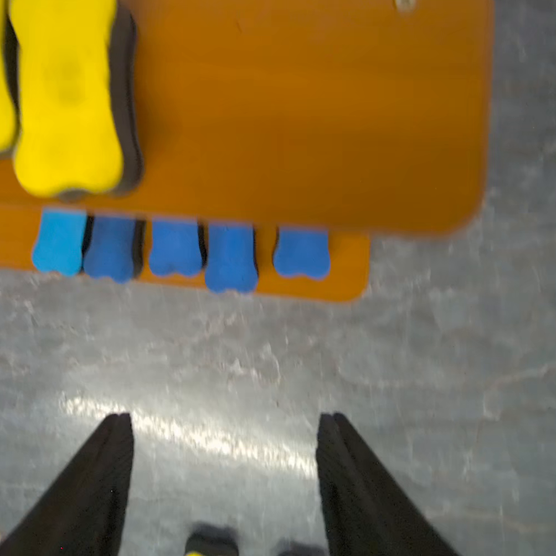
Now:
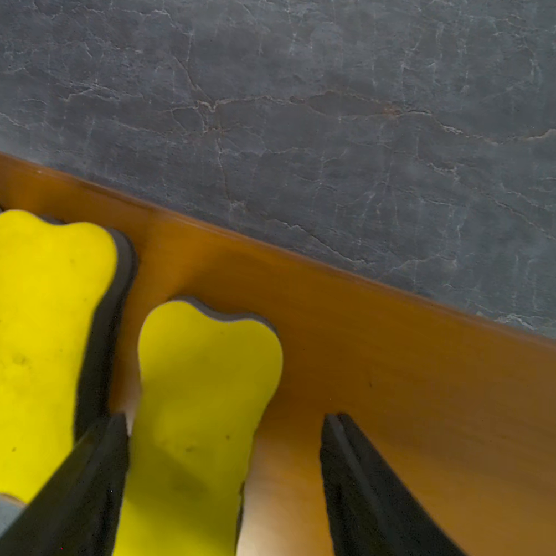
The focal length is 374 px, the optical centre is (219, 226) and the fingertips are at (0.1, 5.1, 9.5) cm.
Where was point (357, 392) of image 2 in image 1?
[229, 38]
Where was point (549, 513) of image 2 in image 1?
[394, 81]
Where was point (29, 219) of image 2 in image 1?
out of view
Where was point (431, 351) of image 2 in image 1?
out of view
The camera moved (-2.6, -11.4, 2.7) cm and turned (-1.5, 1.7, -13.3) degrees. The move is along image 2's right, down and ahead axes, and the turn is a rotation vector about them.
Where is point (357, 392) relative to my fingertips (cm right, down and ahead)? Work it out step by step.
In image 1: (229, 38)
Lens distortion: small
Without the rotation = (229, 38) rotated by (1.5, -1.7, 13.3) degrees = (263, 32)
Disparity in y = 32 - 392 = -360 px
Pixels from centre = 32 - 226 = -194 px
Depth = (focal length * move down - pixels from centre * move ahead) / disparity = (374 * (-11.4) - (-194) * 2.7) / (-360) = (-4263.6 - (-523.8)) / (-360) = -3739.8 / (-360) = 10.4 cm
Right of the camera ~ 3.8 cm
Down from the camera ~ 4.3 cm
Offset = (right, down, depth) - fingertips = (3.8, 4.3, 10.4) - (0.1, 5.1, 9.5) = (3.7, -0.8, 0.9) cm
Is that point where the fingertips would close? maybe
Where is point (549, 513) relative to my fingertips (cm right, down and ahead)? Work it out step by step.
In image 1: (394, 81)
Lens distortion: small
Without the rotation = (394, 81) rotated by (1.5, -1.7, 13.3) degrees = (412, 115)
Disparity in y = 115 - 513 = -398 px
Pixels from centre = 115 - 226 = -111 px
Depth = (focal length * move down - pixels from centre * move ahead) / disparity = (374 * (-11.4) - (-111) * 2.7) / (-398) = (-4263.6 - (-299.7)) / (-398) = -3963.9 / (-398) = 10.0 cm
Right of the camera ~ 8.8 cm
Down from the camera ~ 7.2 cm
Offset = (right, down, depth) - fingertips = (8.8, 7.2, 10.0) - (0.1, 5.1, 9.5) = (8.7, 2.1, 0.5) cm
Is that point where the fingertips would close? no
